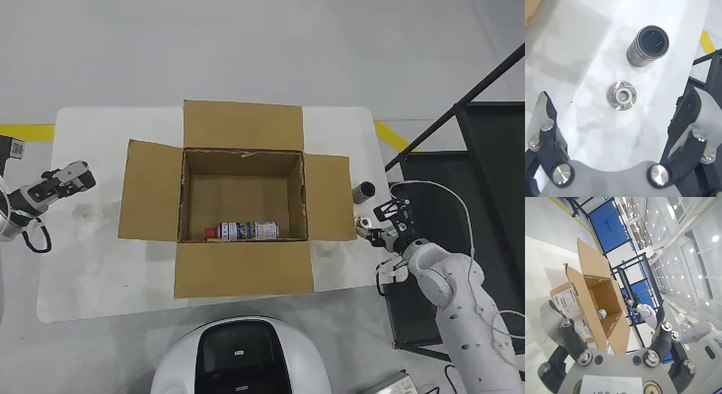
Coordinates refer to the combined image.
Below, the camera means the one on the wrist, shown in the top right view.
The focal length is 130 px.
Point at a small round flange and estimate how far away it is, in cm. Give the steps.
Location: (621, 95)
Opposite edges: (606, 95), (636, 95)
Apparent span = 636 - 606 = 30 px
Physical span ≈ 5.8 cm
Depth = focal length × physical span / apparent span = 130 × 5.8 / 30 = 25.1 cm
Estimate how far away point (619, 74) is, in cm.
25.3
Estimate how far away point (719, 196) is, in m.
0.06
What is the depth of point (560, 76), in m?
0.24
